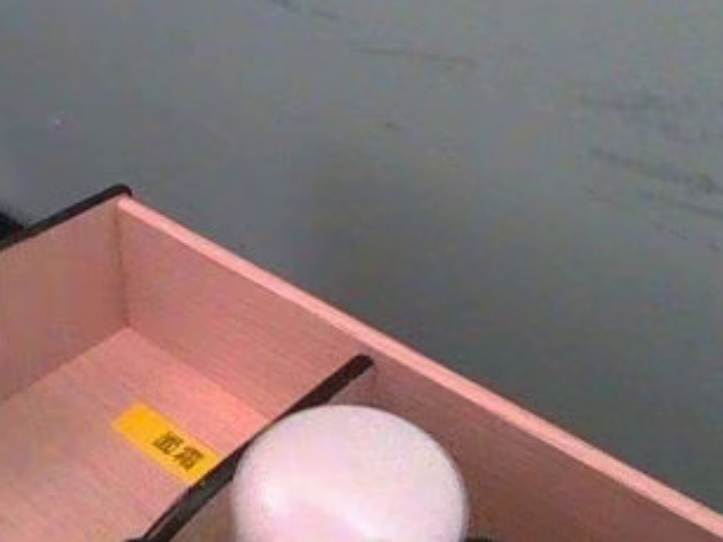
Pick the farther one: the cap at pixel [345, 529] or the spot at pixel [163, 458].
spot at pixel [163, 458]
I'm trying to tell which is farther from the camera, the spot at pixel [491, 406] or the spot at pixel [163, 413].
spot at pixel [163, 413]
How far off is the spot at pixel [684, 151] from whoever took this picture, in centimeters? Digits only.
27.9
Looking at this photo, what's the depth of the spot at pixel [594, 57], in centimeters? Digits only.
28.1
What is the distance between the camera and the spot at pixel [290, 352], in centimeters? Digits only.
27.5
